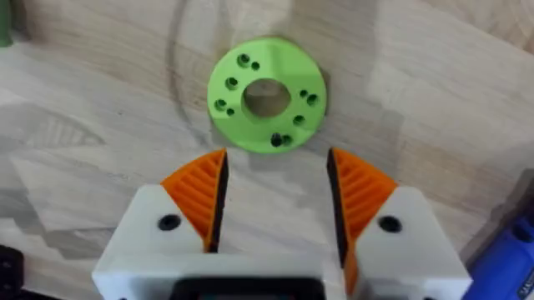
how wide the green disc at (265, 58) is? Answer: ~0.089 meters
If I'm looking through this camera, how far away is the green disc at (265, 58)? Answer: ~0.215 meters
